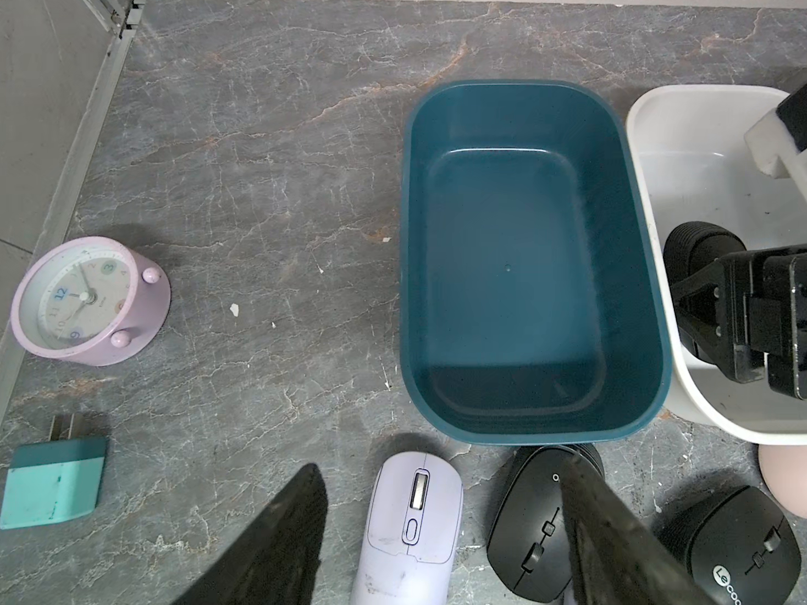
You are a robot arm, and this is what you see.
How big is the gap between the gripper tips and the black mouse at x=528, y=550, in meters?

Approximately 0.174 m

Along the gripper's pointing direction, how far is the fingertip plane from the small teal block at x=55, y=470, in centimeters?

Approximately 9.3 cm

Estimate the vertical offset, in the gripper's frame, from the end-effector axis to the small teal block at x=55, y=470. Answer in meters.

Down 0.115 m

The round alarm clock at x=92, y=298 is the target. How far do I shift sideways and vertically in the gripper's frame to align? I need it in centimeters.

Left 25.5 cm and down 4.3 cm

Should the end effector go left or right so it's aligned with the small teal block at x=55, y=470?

Left

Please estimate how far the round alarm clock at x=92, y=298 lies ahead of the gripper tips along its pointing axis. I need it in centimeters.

Approximately 17.0 cm

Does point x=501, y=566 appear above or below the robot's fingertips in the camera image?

Below

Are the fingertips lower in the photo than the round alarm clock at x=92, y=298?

Yes

